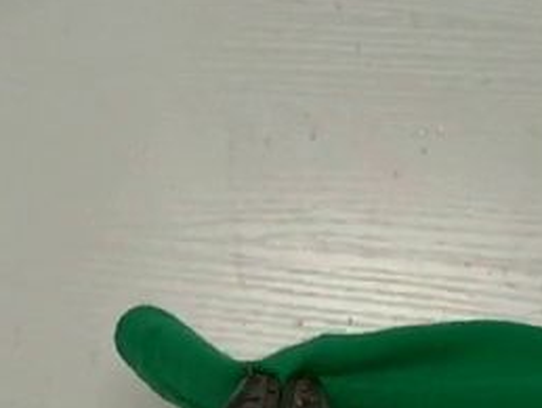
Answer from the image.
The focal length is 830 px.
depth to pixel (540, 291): 11.9 inches
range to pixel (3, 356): 12.4 inches
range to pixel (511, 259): 12.1 inches
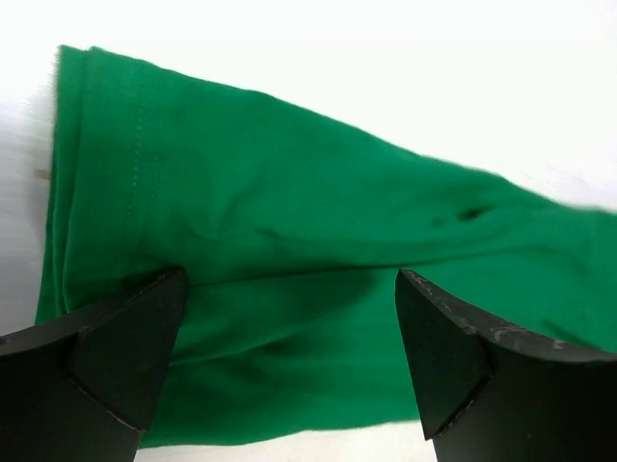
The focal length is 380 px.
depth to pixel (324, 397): 7.7 inches
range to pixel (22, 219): 4.8 inches
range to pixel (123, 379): 4.0 inches
